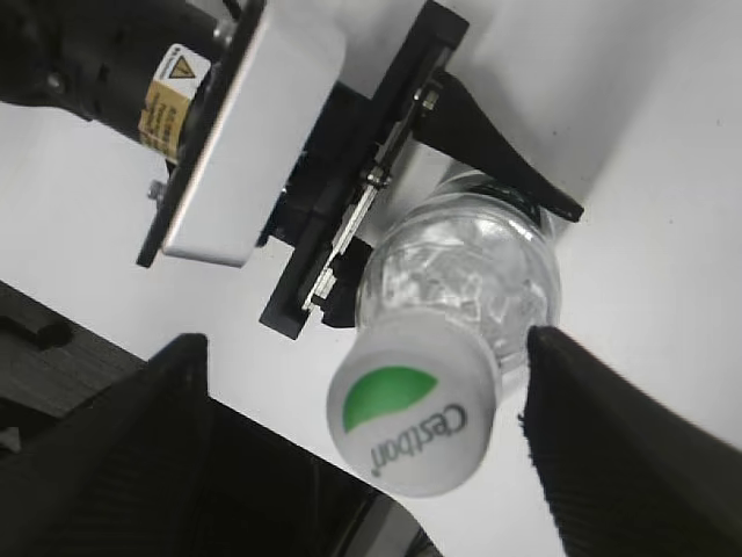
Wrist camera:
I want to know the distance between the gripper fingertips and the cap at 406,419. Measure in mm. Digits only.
23
